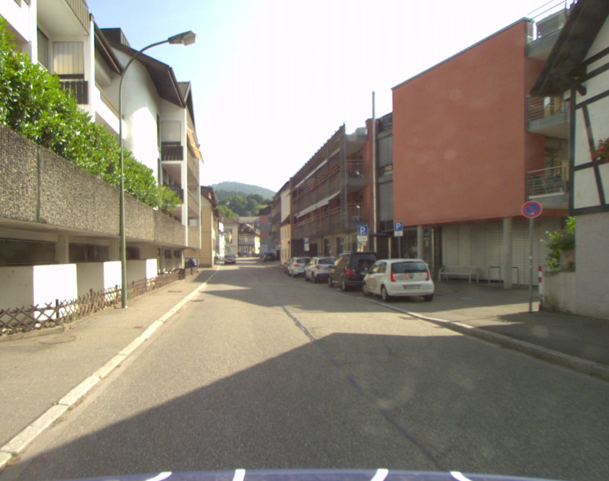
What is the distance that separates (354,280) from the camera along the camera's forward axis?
19292mm

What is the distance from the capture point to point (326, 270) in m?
25.1

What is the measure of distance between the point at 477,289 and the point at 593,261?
10008 mm

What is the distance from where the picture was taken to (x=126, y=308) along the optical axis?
12.0 meters

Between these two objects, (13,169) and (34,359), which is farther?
(34,359)

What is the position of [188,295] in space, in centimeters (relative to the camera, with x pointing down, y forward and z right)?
(224, 1630, -477)

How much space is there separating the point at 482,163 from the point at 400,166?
4.91 metres

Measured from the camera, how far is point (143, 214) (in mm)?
14193

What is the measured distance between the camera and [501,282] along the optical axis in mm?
20897

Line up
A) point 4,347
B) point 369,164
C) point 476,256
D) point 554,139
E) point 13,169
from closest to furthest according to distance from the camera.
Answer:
point 13,169, point 4,347, point 554,139, point 476,256, point 369,164

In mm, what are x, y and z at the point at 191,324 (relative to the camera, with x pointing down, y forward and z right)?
(2116, 10239, -2928)

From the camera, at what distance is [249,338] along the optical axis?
8264 millimetres

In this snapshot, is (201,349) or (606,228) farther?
(606,228)

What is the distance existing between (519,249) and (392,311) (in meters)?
10.3

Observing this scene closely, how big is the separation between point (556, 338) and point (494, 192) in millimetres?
11099

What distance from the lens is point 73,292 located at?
31.8ft

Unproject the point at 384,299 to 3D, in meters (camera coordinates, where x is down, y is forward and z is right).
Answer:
(2.04, 14.83, 2.57)

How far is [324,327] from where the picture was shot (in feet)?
32.0

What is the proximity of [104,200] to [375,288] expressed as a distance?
9.80 meters

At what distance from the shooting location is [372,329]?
32.9 feet

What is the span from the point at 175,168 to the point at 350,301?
17813 millimetres

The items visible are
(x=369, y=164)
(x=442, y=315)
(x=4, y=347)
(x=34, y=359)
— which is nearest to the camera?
(x=34, y=359)
